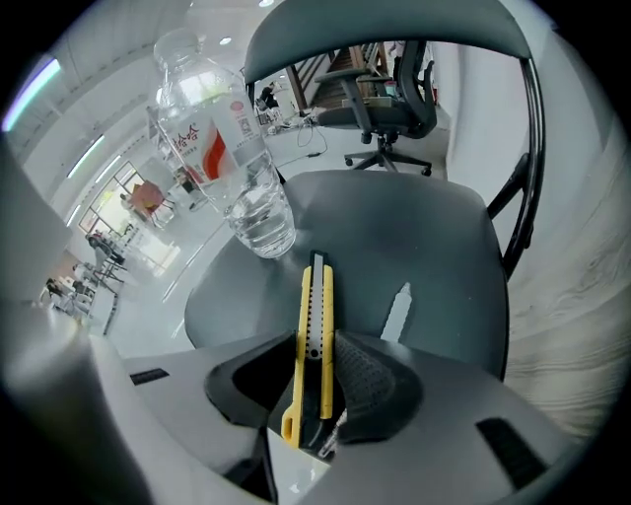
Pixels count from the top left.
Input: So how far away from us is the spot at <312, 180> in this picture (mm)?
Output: 279
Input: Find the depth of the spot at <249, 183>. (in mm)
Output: 107
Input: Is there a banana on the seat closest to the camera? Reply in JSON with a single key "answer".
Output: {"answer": "no"}
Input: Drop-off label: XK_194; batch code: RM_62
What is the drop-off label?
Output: The drop-off label is XK_194.
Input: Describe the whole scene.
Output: A gripper is holding a cutting tool over a padded seat, with a clear plastic bottle standing on it. Behind it is a bright indoor space with a shiny pale floor, an office chair on wheels and long ceiling lights.
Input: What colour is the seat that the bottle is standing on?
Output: The seat is dark grey.
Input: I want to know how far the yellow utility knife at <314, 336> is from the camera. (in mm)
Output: 109
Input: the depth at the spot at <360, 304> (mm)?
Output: 123
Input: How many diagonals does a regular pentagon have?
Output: A regular pentagon has five diagonals.
